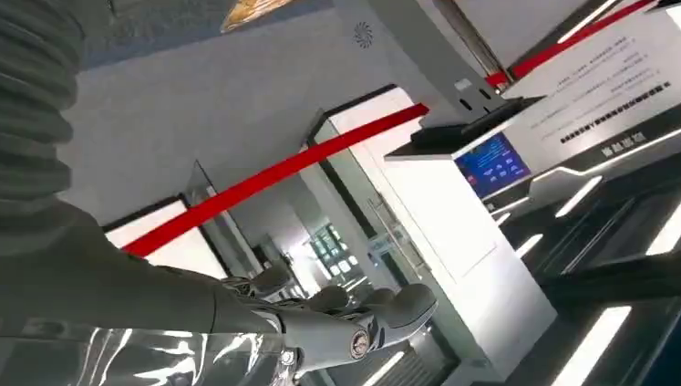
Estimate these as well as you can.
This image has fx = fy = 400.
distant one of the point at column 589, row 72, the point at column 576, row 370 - The point at column 589, row 72
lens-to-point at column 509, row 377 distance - 9.4ft
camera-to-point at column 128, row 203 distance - 8.9ft
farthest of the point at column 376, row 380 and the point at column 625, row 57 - The point at column 625, row 57
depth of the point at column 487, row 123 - 4.0ft
